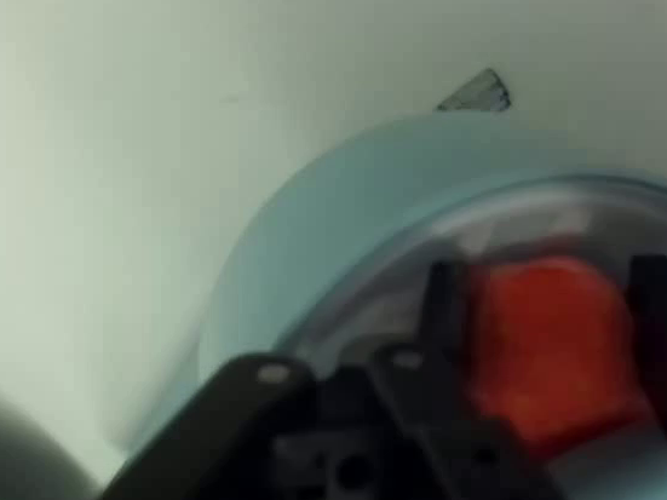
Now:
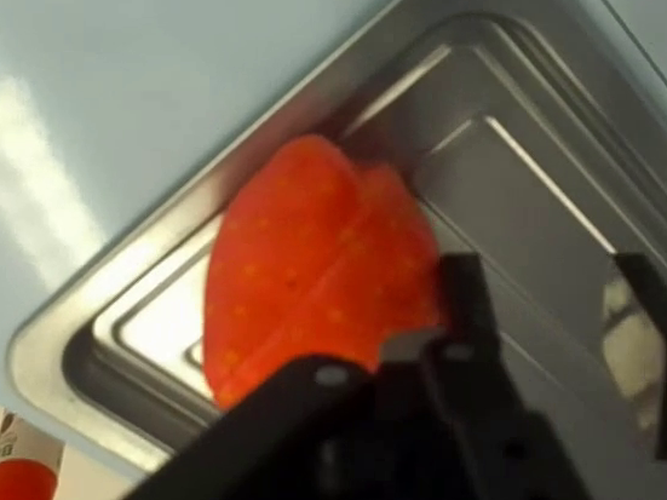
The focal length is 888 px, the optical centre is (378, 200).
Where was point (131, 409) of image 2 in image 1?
out of view
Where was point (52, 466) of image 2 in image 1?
out of view
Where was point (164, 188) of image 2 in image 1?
out of view
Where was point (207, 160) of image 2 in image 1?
out of view
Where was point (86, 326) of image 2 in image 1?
out of view
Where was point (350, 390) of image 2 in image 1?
on the gripper
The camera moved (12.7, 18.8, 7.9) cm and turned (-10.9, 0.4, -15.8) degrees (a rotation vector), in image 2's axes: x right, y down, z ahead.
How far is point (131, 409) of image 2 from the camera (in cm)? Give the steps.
Same point in image 1: out of view, so can't triangulate
Depth ≈ 21.7 cm
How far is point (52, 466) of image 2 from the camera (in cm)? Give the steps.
Same point in image 1: out of view, so can't triangulate
Depth ≈ 43.9 cm
